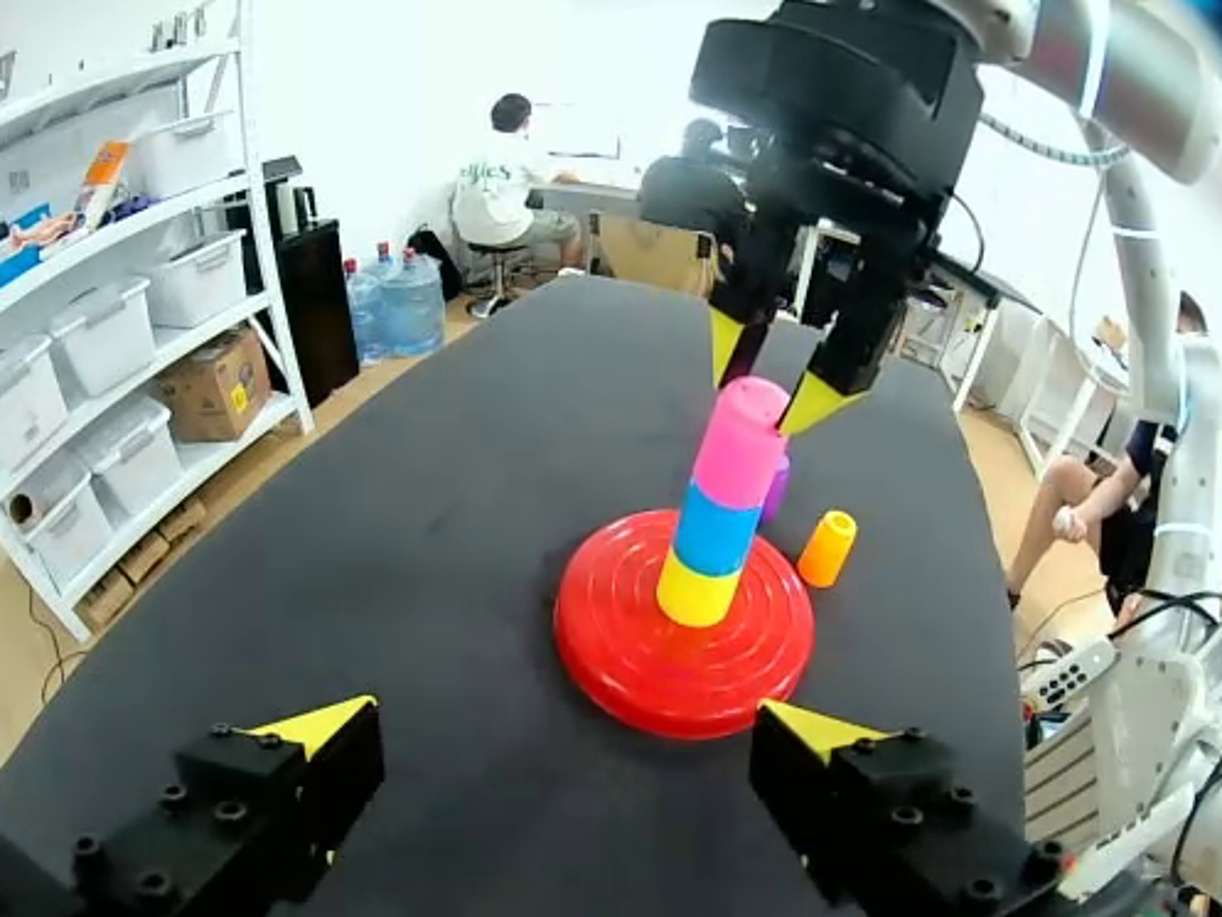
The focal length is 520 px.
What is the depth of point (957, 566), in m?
0.374
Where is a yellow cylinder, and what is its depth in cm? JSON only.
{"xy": [692, 598], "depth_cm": 28.7}
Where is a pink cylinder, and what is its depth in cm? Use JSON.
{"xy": [741, 451], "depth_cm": 22.0}
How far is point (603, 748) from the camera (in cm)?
26.8
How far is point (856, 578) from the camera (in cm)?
36.3
